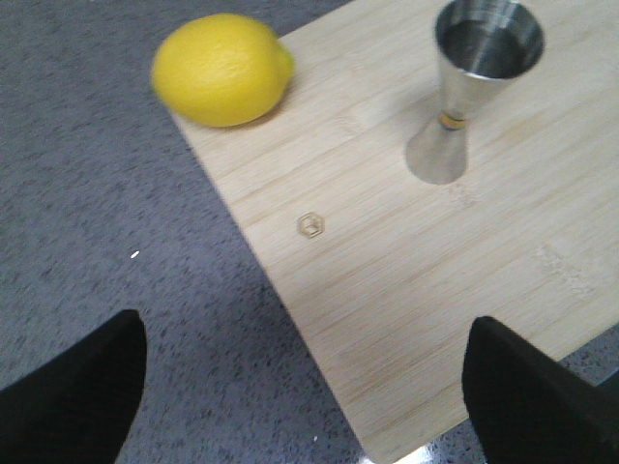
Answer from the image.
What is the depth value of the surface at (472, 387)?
~11.3 cm
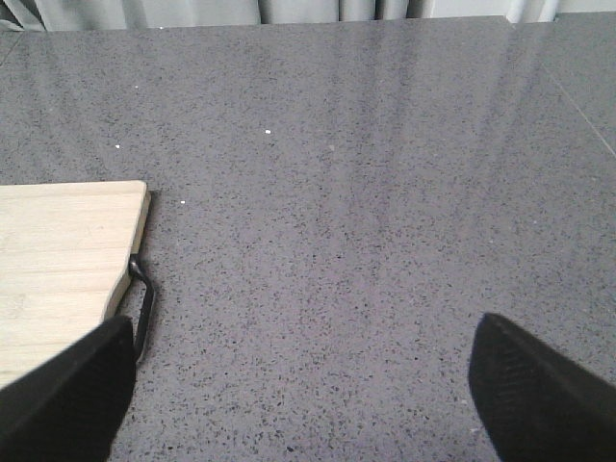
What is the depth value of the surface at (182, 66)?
~58.9 cm
